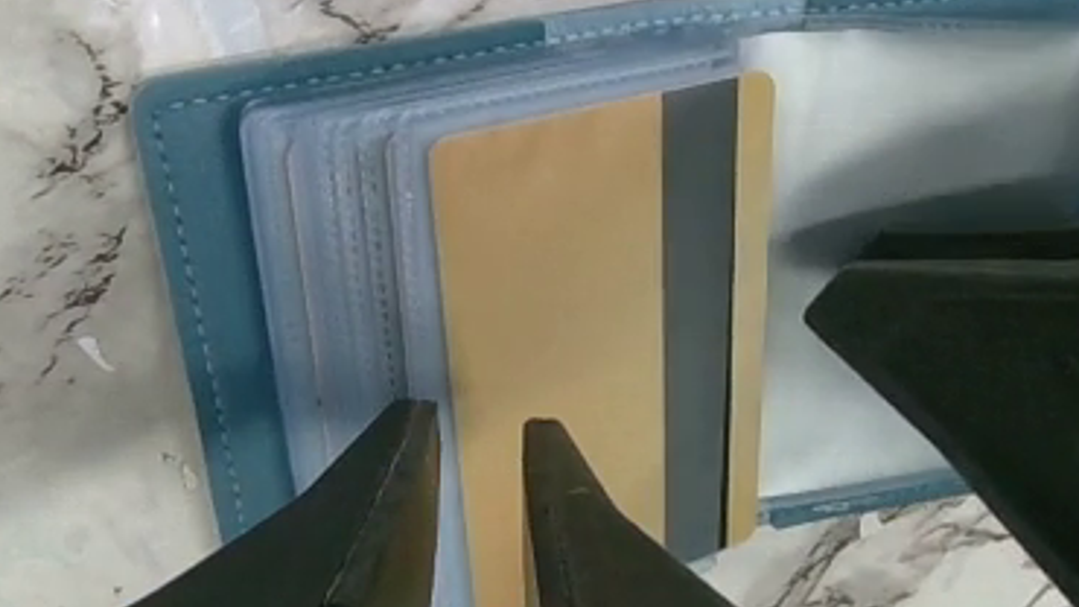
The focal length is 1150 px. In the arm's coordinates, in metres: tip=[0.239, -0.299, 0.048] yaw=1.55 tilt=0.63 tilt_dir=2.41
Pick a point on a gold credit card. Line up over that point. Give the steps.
Gold credit card: at (584, 319)
Spot straight below the gripper: (419, 387)
Offset right in the picture ~ 0.025 m
Offset up in the picture ~ 0.007 m
Picture right, in the arm's axes = (cos(yaw), sin(yaw)) = (cos(1.55), sin(1.55)) = (0.021, 1.000)
Picture up, in the arm's axes = (-sin(yaw), cos(yaw)) = (-1.000, 0.021)
Move = offset right * picture right + offset up * picture up = 0.025 * (0.021, 1.000) + 0.007 * (-1.000, 0.021) = (-0.006, 0.025) m
Target = tip + move = (0.239, -0.299) + (-0.006, 0.025) = (0.233, -0.274) m
Distance to move = sqrt((-0.006)**2 + 0.025**2) = 0.026 m
Lined up already (within 0.02 m)? 0.026 >= 0.02, so no
